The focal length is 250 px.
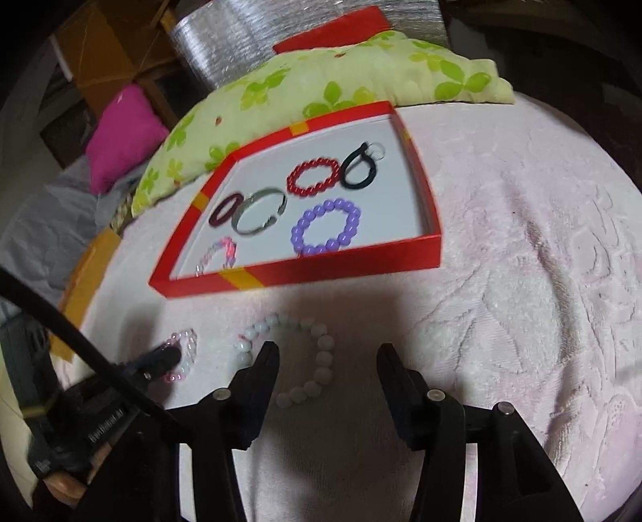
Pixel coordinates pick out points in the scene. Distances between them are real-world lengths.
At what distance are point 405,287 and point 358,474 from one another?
111 millimetres

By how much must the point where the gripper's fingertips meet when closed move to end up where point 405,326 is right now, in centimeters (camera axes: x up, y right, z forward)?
(1.2, 4.4, 0.4)

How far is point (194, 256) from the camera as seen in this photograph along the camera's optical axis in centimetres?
24.9

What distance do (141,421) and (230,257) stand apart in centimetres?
17.2

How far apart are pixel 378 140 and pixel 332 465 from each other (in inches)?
12.02

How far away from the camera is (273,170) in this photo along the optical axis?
0.288 meters

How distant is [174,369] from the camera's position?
0.574 feet

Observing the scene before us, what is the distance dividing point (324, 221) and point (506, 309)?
14.9 cm

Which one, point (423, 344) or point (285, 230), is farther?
point (285, 230)

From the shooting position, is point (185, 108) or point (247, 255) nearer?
point (247, 255)

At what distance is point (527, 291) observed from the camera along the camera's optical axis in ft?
0.375

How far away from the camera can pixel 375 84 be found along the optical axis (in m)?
0.288

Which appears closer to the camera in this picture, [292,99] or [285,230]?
[285,230]

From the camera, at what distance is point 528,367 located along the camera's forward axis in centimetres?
9.2

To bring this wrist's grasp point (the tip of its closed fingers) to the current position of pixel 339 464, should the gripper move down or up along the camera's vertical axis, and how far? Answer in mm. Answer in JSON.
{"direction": "down", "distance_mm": 58}

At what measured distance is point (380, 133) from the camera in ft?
0.847

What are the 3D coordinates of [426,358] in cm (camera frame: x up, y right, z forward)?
(-4.0, 5.4, 11.9)

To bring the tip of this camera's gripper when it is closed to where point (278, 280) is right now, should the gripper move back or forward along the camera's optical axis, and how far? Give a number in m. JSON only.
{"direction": "forward", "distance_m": 0.042}

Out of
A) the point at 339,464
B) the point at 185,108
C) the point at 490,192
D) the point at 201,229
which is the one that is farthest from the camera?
the point at 185,108

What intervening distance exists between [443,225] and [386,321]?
86 millimetres

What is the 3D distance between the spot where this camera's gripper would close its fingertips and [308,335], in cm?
2.5

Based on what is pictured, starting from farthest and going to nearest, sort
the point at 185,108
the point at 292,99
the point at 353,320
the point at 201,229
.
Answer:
the point at 185,108 → the point at 292,99 → the point at 201,229 → the point at 353,320

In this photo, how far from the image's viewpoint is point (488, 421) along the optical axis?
6.1 centimetres

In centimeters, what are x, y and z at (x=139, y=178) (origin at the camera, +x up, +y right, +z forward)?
(35.0, -62.0, 59.4)

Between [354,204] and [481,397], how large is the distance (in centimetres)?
16.8

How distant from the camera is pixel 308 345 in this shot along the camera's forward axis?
14.7 cm

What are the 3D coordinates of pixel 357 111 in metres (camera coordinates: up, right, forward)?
(0.238, 0.045, 0.281)
